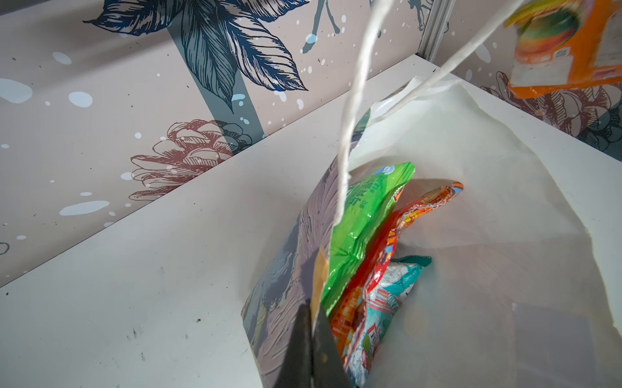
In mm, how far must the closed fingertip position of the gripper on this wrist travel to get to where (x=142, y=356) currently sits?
377

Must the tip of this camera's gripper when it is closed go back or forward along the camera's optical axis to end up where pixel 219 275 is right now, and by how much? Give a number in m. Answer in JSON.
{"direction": "forward", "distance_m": 0.275}

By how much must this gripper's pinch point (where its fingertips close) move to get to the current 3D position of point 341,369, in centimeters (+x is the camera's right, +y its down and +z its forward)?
(0.9, -0.2, -3.3)

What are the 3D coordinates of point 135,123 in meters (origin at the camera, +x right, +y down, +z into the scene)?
(-0.296, -0.105, 0.372)

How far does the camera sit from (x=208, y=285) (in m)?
0.363

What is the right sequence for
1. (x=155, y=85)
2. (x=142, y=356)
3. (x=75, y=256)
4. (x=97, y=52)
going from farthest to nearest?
(x=75, y=256) → (x=155, y=85) → (x=142, y=356) → (x=97, y=52)

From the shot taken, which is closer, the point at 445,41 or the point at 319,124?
the point at 319,124

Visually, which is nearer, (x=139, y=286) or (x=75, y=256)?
(x=139, y=286)

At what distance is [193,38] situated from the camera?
34.8 cm

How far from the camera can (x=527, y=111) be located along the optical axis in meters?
0.564

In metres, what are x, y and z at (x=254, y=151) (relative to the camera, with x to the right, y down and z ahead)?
(-0.129, -0.084, 0.509)

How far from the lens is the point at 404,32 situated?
1.977 feet

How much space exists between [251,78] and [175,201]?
0.937 ft

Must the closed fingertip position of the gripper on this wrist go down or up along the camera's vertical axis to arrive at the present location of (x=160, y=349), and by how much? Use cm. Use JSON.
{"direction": "down", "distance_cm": 17.0}

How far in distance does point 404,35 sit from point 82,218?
85.6 centimetres

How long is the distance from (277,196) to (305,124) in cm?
20.0

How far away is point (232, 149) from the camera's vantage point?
1.685ft

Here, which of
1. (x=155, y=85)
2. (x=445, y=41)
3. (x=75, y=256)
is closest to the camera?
(x=155, y=85)

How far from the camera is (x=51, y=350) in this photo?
0.332 meters

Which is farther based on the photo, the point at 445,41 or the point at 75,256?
the point at 445,41

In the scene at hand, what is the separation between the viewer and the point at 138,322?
34.2cm

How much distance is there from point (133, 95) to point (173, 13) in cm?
13.3

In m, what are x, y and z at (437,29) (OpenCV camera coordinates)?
(0.370, -0.435, 0.633)

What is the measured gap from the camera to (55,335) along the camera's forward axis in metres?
0.342

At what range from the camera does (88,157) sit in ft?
1.186

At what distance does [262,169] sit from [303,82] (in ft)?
0.723

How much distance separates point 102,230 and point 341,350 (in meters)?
0.524
